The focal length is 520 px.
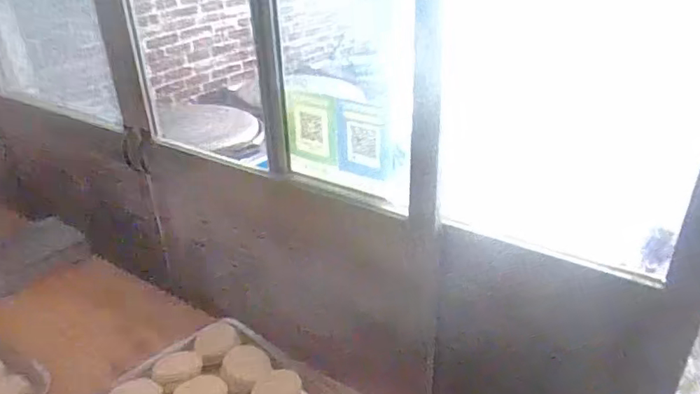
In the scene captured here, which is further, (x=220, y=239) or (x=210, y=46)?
(x=210, y=46)

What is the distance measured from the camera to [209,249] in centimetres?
105.3

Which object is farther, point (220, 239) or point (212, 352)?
point (220, 239)

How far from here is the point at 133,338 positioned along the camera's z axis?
0.868 metres

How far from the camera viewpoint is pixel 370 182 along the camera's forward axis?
80.1 cm

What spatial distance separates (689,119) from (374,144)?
0.395 meters

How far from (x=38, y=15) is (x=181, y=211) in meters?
1.270

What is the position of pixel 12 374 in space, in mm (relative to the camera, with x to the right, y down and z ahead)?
(-503, 264, 783)

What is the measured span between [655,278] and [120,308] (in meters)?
0.822

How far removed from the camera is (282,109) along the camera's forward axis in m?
0.844

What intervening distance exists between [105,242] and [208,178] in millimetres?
239

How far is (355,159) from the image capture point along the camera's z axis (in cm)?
80.9

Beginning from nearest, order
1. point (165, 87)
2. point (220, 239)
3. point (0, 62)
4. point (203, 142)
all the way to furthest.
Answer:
point (220, 239) → point (0, 62) → point (203, 142) → point (165, 87)

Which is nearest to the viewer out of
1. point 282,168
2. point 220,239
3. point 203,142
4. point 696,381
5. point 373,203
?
point 373,203

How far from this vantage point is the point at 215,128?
7.089 feet

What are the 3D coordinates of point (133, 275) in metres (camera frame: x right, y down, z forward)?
(-0.422, 0.152, 1.022)

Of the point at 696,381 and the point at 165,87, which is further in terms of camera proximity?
the point at 165,87

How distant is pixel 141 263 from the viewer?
1053 millimetres

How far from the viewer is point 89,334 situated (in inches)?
33.89

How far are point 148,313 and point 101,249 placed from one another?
0.694 feet

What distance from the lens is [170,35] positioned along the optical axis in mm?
2299

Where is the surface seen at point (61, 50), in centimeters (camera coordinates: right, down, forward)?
(-106.8, -54.3, 194.2)

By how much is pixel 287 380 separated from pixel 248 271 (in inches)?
12.32
